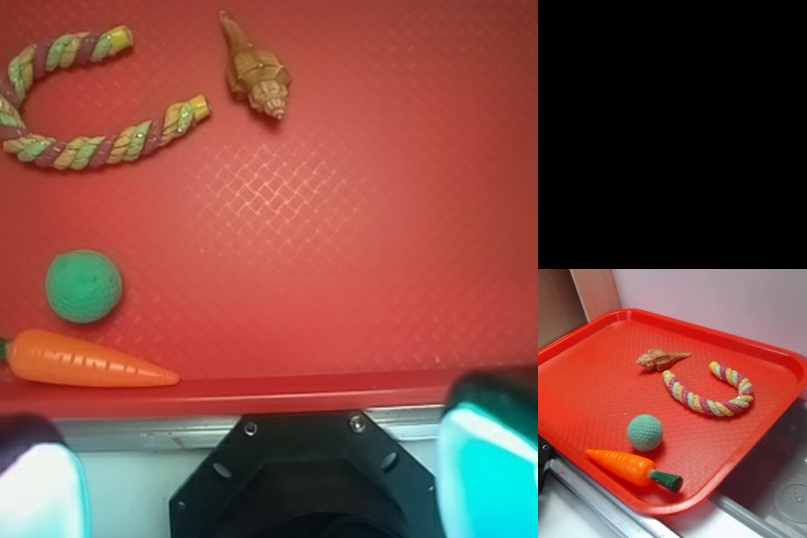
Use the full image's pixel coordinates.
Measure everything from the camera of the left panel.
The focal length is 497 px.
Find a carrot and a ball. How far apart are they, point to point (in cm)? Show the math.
Carrot: at (81, 359), depth ≈ 25.9 cm
Ball: at (83, 286), depth ≈ 24.6 cm
Difference across the image ≈ 3.9 cm
Depth difference = 25.9 - 24.6 = 1.3 cm
Straight-line distance = √(difference across the image² + depth difference²) = √(3.9² + 1.3²) = 4.1 cm
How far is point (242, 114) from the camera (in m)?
0.295
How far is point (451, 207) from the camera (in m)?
0.294
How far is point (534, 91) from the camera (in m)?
0.301
